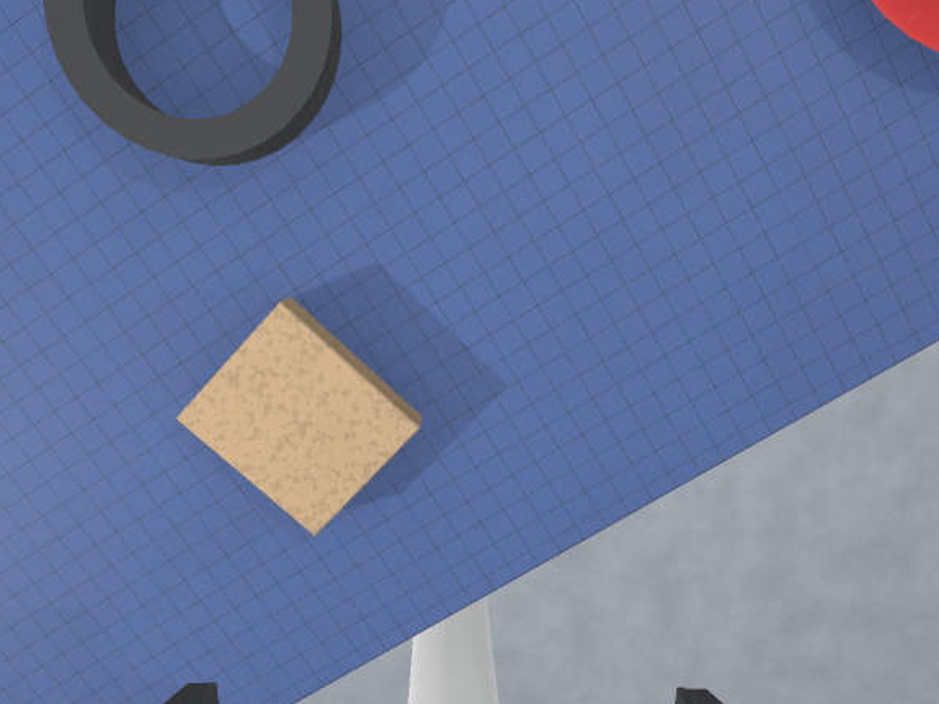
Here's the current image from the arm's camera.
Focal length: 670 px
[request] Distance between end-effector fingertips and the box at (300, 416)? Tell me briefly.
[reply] Estimated at 17.1 cm.
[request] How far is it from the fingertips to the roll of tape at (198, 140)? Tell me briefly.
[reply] Estimated at 21.8 cm.
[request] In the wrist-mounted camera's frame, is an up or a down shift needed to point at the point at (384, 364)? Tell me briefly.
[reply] Up, toward the point at (384, 364).
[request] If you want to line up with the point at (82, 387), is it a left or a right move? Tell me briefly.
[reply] Hmm, left.
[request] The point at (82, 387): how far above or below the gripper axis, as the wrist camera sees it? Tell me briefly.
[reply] Around 1.0 cm up, I think.
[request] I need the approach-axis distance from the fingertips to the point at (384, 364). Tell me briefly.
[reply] 18.2 cm.
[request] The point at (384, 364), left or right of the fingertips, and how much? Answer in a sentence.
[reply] That's 2.8 cm to the left.
